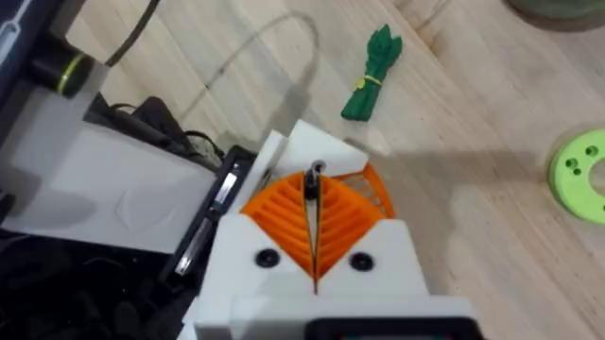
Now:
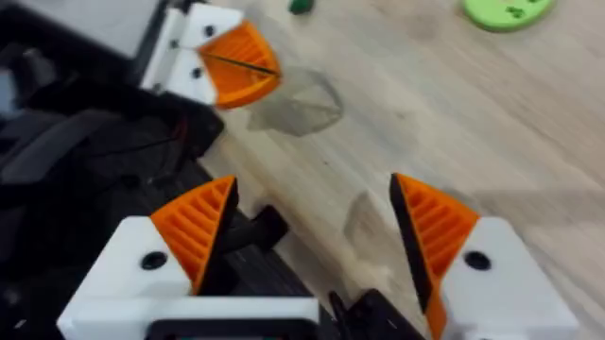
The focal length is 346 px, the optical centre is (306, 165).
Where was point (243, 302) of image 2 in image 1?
on the gripper
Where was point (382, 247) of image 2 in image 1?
out of view
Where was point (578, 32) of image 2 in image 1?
out of view
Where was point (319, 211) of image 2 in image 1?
out of view
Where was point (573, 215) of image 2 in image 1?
out of view
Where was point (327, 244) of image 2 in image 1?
out of view
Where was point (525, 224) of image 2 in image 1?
out of view
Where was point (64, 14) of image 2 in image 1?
[96, 222]
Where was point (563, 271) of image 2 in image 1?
out of view
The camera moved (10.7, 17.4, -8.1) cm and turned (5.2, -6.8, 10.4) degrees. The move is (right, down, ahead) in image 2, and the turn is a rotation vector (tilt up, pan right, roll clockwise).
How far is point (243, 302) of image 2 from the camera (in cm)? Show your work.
In image 1: it moves with the camera, so can't triangulate
Estimated depth ≈ 14.1 cm
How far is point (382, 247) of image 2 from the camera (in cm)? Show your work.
In image 1: out of view, so can't triangulate
Estimated depth ≈ 41.8 cm
